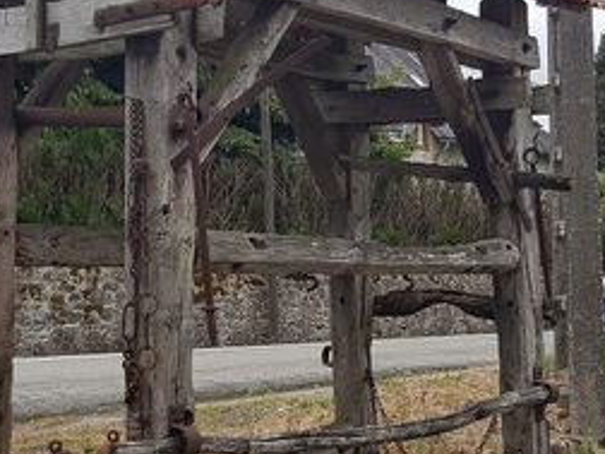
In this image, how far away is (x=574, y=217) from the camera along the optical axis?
869cm

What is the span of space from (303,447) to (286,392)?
23.2 ft

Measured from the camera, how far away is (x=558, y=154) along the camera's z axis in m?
8.55

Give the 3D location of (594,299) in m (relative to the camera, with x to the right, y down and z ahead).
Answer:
(1.92, 0.47, 8.66)

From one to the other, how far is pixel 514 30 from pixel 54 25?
250 centimetres

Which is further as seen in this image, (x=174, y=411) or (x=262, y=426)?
(x=262, y=426)

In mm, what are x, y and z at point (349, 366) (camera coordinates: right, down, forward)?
(223, 665, 6257)

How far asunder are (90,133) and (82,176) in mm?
699

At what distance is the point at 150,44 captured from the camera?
4.08 metres

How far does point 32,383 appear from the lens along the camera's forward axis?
12372 millimetres

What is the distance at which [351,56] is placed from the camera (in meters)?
6.32

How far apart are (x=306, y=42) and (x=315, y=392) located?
5.52 m

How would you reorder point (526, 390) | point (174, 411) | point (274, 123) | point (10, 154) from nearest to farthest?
point (174, 411)
point (10, 154)
point (526, 390)
point (274, 123)

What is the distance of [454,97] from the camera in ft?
18.7

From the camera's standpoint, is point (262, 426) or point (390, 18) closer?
point (390, 18)

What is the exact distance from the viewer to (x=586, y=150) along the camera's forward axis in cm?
856

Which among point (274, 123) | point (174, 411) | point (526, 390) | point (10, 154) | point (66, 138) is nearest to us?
point (174, 411)

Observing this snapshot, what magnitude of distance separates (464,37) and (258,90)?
1.38m

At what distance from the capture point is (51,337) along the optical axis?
17.8m

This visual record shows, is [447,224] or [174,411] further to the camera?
[447,224]

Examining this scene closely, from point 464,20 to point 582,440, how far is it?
11.0ft

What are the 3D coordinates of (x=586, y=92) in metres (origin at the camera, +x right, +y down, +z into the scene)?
(1.86, -0.88, 8.63)

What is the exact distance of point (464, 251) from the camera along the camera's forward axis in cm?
571
